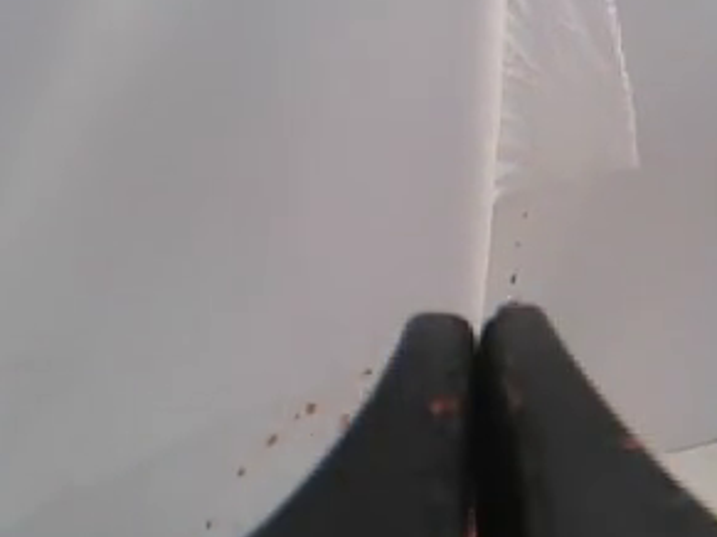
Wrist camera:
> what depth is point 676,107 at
Looks like 781 mm.
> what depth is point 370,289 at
Looks like 730 mm.
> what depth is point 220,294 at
Looks like 687 mm.
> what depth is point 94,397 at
Looks like 679 mm.
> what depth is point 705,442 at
Looks like 906 mm.
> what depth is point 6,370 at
Looks like 652 mm.
